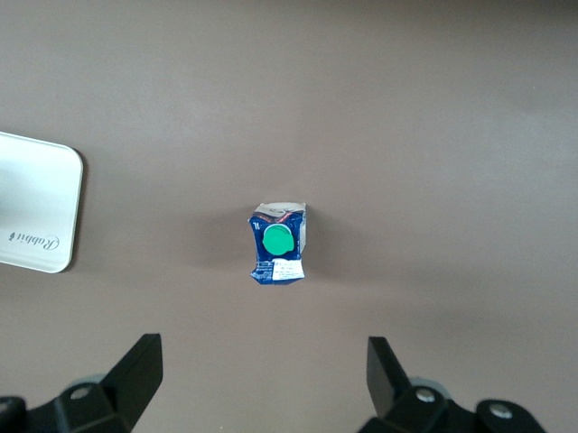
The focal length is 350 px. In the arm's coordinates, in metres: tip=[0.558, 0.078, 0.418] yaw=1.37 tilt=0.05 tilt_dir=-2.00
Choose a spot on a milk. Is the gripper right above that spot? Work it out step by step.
Milk: at (278, 244)
Where the gripper would land: (289, 251)
Gap right in the picture ≈ -0.012 m
Gap up in the picture ≈ 0.008 m
Picture right, in the arm's axes = (cos(yaw), sin(yaw)) = (cos(1.37), sin(1.37)) = (0.199, 0.980)
Picture up, in the arm's axes = (-sin(yaw), cos(yaw)) = (-0.980, 0.199)
Move = gap right × picture right + gap up × picture up = -0.012 × (0.199, 0.980) + 0.008 × (-0.980, 0.199) = (-0.010, -0.010) m
New position = tip + move = (0.558, 0.078) + (-0.010, -0.010) = (0.548, 0.068) m
Length of the move = √((-0.010)² + (-0.010)²) = 0.014 m
Lined up (within 0.02 m)? 0.014 < 0.02, so yes
